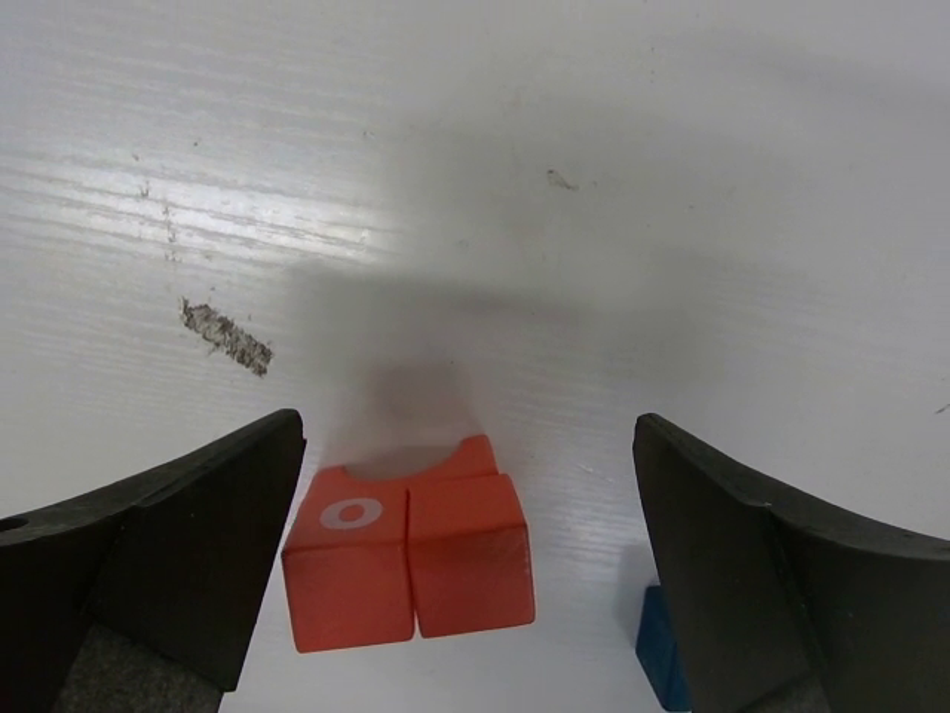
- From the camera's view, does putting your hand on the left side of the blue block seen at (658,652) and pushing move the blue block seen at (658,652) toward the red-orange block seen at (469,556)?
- No
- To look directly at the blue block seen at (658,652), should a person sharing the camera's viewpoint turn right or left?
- Right
